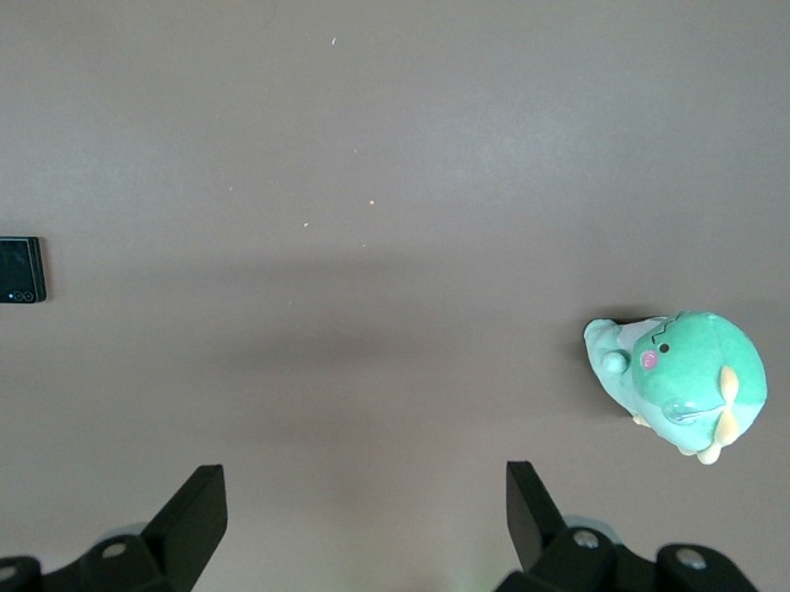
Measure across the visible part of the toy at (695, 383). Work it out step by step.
True span ~ 14.0 cm
Edge pixels: (635, 323), (743, 431)
Span in the image = sqrt((743 - 635)**2 + (431 - 323)**2) = 153 px
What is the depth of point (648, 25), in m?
0.491
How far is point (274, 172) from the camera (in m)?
0.554
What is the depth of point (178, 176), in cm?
56.5
